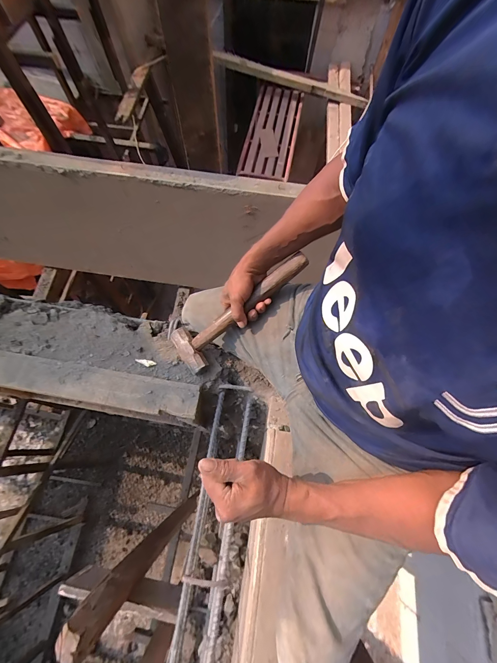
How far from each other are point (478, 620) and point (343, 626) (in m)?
1.250

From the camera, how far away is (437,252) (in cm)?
19.3

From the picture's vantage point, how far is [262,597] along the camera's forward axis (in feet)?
1.478

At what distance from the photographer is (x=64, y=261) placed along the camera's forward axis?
3.532 ft

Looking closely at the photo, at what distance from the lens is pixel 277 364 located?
54.2 cm

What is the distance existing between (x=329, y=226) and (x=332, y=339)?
0.236m

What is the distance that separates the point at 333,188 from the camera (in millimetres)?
432

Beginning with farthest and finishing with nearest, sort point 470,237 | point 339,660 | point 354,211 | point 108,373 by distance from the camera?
point 108,373, point 339,660, point 354,211, point 470,237

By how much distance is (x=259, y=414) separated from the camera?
65.7cm

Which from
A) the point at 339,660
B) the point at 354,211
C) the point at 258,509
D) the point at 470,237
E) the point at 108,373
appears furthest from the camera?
the point at 108,373

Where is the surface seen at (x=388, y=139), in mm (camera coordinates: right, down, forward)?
(109, -149, 225)

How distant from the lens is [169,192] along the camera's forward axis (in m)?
0.821

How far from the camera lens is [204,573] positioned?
0.742m

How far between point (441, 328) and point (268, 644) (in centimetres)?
52.8

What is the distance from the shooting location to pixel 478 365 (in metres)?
0.182

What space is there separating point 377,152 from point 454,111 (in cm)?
6.6

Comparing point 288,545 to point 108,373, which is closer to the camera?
point 288,545

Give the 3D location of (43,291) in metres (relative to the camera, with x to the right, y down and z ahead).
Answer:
(-0.785, -0.155, 1.114)

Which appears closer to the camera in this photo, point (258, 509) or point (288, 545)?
point (258, 509)

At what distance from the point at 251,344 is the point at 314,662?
1.521ft

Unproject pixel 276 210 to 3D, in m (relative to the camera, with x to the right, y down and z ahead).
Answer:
(0.079, -0.339, 0.815)

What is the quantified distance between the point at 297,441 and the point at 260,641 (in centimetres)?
28.6

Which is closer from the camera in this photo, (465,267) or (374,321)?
(465,267)
